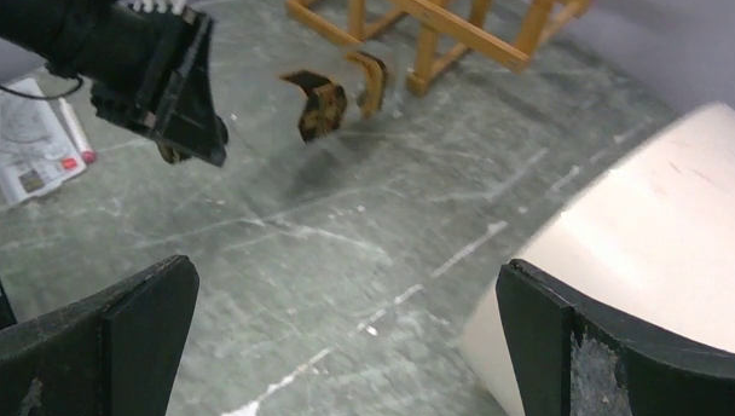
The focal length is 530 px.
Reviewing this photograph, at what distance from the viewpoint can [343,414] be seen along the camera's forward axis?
431 mm

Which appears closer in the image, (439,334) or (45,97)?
(439,334)

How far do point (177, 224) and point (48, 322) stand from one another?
0.452 meters

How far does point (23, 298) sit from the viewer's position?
0.483 metres

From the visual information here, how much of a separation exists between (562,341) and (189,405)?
404 mm

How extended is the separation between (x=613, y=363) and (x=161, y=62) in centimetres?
35.6

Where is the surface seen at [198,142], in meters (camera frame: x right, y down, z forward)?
(-0.134, -0.052, 0.414)

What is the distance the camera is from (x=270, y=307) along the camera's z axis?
48.0 cm

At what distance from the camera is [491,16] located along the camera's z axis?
699 millimetres

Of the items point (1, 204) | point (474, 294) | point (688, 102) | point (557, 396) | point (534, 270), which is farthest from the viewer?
point (688, 102)

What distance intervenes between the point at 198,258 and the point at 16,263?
0.177m

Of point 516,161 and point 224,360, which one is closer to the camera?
point 224,360

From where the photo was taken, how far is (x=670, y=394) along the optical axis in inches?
2.61

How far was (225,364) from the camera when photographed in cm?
45.2

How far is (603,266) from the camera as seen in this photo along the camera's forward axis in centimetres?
25.0

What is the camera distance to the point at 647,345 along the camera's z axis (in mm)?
82

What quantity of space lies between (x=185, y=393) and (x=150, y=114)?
0.765ft

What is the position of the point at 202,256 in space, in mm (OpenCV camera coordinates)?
(-160, 47, 507)

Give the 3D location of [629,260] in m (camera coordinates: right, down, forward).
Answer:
(0.123, 0.025, 0.246)

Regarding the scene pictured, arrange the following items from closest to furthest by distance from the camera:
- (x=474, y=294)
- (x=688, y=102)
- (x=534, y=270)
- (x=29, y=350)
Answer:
(x=29, y=350) < (x=534, y=270) < (x=474, y=294) < (x=688, y=102)

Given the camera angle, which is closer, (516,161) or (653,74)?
(516,161)

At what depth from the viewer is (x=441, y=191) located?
549 mm

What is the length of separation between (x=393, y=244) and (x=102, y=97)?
283 mm
